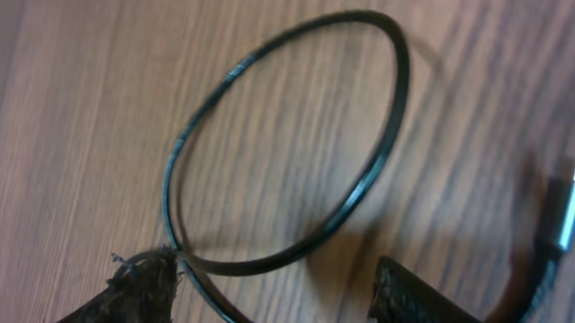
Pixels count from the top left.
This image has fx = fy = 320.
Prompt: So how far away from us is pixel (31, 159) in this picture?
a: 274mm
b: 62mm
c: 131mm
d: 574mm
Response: a: 274mm

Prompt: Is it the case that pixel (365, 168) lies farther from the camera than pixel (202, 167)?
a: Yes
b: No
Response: b: No

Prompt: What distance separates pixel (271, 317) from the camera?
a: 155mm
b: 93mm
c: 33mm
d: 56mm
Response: a: 155mm

